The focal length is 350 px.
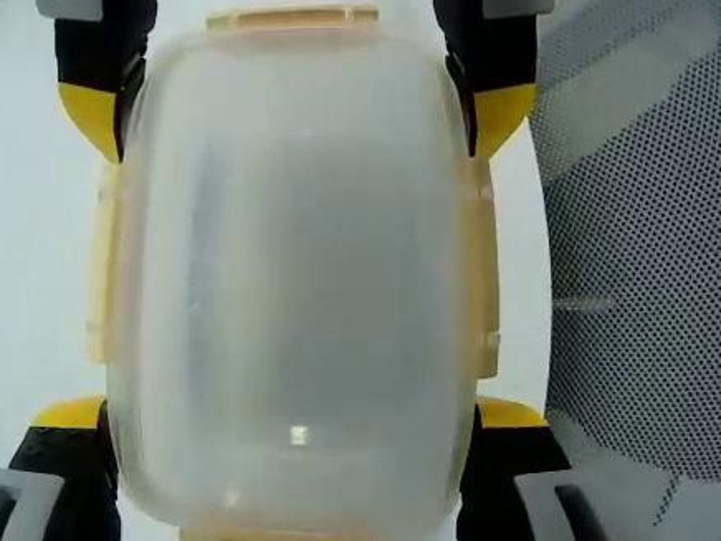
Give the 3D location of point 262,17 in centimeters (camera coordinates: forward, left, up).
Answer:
(12.5, 4.1, 11.6)

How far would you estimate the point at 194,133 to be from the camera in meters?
0.124

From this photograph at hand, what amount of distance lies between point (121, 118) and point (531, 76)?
135 mm

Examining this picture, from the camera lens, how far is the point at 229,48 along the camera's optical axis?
128 millimetres

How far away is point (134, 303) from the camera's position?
11.1 cm

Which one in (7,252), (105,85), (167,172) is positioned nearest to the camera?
(105,85)

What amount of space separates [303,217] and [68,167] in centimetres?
16.1

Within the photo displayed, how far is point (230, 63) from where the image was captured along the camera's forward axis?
12.8cm

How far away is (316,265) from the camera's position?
0.129 meters

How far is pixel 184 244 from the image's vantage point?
0.121 metres

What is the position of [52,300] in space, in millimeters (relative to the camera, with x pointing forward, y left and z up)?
(144, 176, -23)

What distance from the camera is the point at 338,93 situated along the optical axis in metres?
0.135

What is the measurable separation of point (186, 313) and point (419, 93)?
0.132 m

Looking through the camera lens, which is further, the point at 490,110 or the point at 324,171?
the point at 324,171

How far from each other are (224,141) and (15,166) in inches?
7.39

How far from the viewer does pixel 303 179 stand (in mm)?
131

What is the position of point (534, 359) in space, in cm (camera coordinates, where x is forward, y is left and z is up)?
(16.4, -9.3, -4.8)

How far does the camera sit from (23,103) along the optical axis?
0.494 ft

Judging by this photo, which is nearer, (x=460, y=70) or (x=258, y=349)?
(x=460, y=70)

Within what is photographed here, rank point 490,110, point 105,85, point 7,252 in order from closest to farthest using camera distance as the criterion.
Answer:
point 105,85, point 490,110, point 7,252

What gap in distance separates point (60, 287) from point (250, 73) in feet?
0.521

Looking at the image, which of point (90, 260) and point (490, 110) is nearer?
point (490, 110)

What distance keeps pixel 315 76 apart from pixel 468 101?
0.073 metres
